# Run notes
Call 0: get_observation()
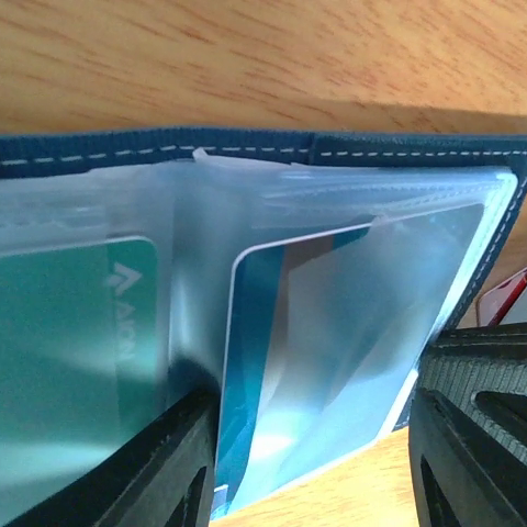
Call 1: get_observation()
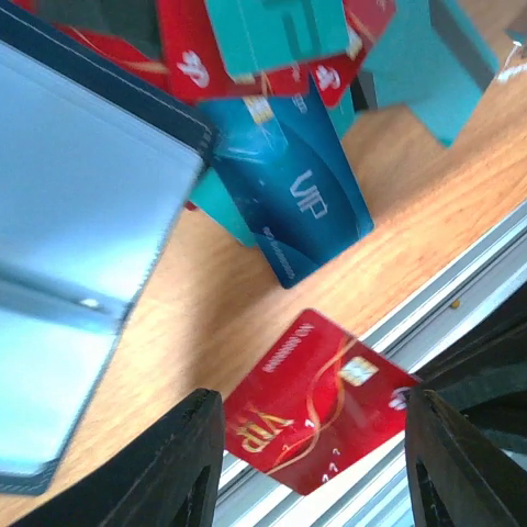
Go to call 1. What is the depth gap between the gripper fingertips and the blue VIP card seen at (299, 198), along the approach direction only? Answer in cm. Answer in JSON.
{"value_cm": 10.7}

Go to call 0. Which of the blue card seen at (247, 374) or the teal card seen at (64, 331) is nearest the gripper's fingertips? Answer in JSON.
{"value": "blue card"}

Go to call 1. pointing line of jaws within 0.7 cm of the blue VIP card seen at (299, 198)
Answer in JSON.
{"value": false}

